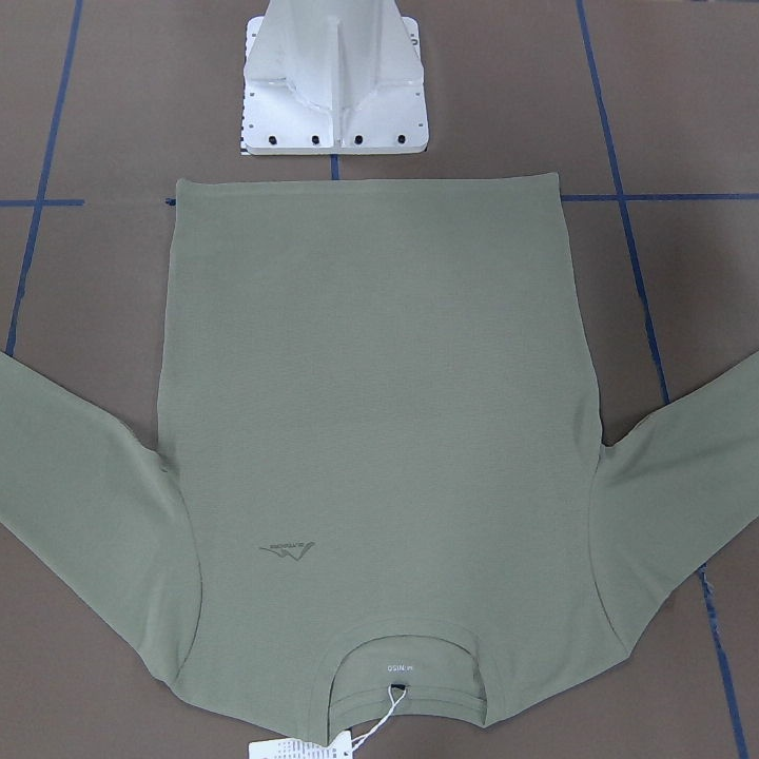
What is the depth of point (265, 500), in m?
0.816
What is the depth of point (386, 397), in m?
0.876
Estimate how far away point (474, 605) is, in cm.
77.9
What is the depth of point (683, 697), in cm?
74.9
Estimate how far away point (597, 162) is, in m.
1.051
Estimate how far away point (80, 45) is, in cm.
109.4
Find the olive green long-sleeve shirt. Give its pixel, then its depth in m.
(380, 424), 0.860 m
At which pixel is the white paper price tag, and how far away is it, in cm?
(341, 746), 71.5 cm
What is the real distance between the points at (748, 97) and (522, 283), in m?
0.515
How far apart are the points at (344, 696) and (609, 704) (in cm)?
27.3
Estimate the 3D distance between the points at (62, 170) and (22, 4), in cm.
33.5
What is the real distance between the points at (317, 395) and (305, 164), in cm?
35.3
